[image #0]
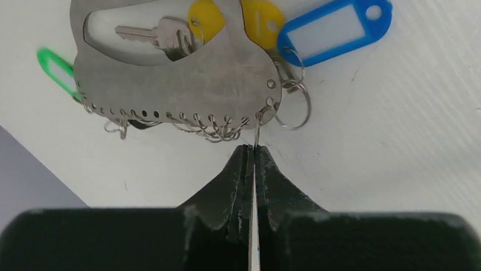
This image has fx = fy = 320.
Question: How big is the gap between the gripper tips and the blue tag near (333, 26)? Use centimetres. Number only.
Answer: 6.6

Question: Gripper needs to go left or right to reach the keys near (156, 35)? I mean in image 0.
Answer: left

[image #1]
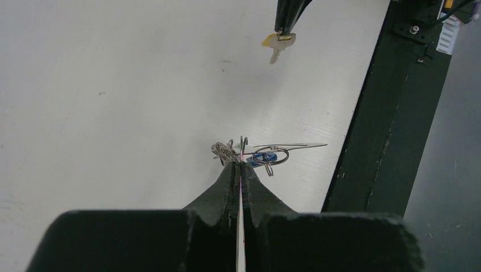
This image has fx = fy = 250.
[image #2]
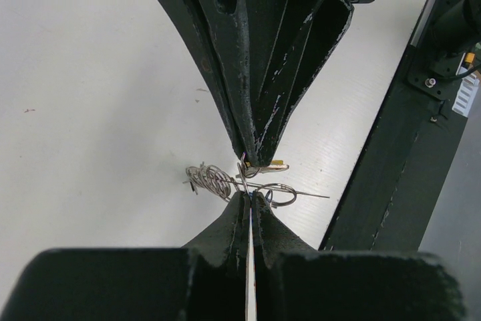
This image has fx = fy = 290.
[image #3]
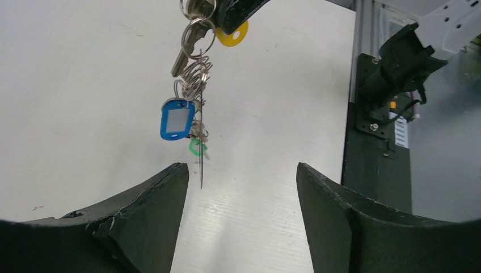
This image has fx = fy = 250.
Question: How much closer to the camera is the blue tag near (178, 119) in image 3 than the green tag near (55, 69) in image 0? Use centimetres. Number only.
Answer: 6.3

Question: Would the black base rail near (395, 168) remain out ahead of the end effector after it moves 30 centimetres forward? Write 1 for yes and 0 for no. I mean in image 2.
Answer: 0

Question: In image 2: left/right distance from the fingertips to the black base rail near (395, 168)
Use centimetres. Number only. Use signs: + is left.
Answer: -20.2

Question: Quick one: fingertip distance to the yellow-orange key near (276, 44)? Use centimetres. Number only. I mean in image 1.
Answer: 14.7

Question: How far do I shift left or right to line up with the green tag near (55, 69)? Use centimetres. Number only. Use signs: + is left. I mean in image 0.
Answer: 15.1

